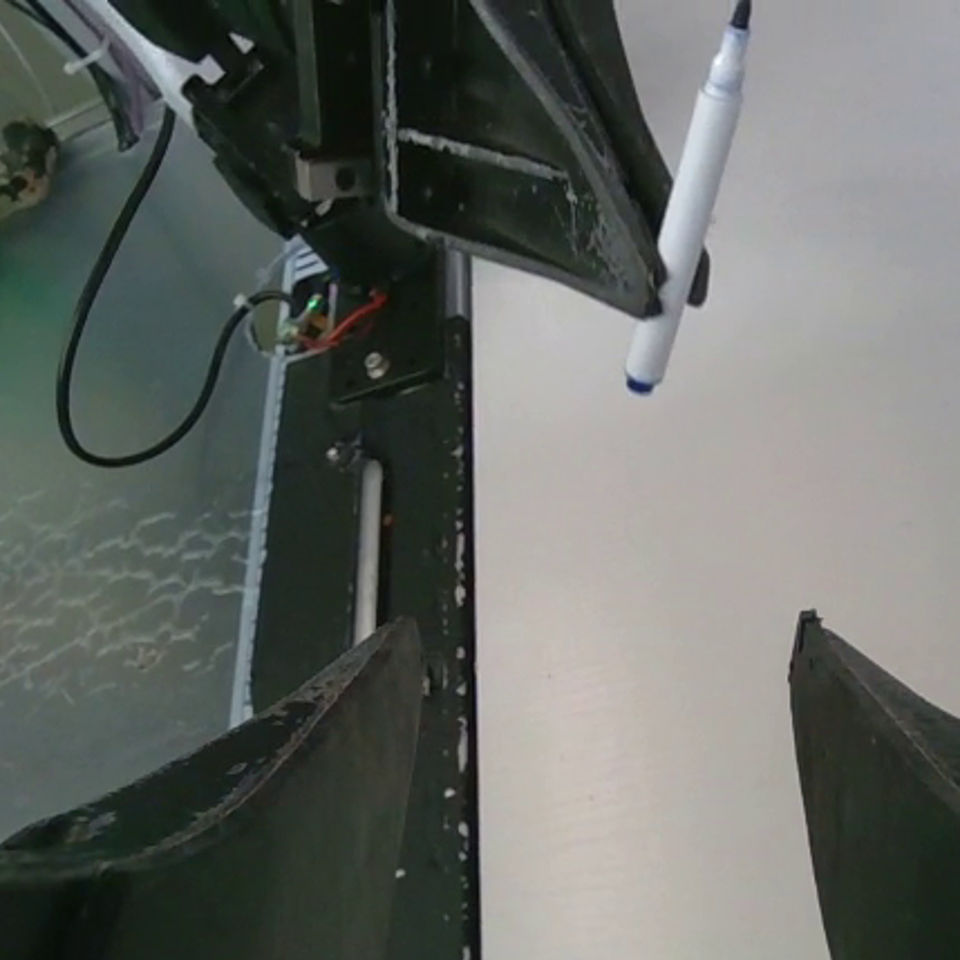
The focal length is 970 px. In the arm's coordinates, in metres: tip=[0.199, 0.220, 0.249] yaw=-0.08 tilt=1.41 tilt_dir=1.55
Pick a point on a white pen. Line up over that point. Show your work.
White pen: at (717, 110)
Spot straight below the gripper: (833, 888)
Error right in the image ≈ 0.026 m (measured parallel to the ground, though from here the point appears left of the landing spot)
Error up in the image ≈ 0.100 m
Image right, in the arm's axes = (cos(yaw), sin(yaw)) = (cos(-0.08), sin(-0.08)) = (0.997, -0.080)
Image up, in the arm's axes = (-sin(yaw), cos(yaw)) = (0.080, 0.997)
Move = error right * image right + error up * image up = 0.026 * (0.997, -0.080) + 0.100 * (0.080, 0.997) = (0.034, 0.098) m
New position = tip + move = (0.199, 0.220) + (0.034, 0.098) = (0.233, 0.318) m
Distance to move = sqrt(0.034^2 + 0.098^2) = 0.104 m
Lined up before moving (within 0.02 m)? 0.104 >= 0.02, so no
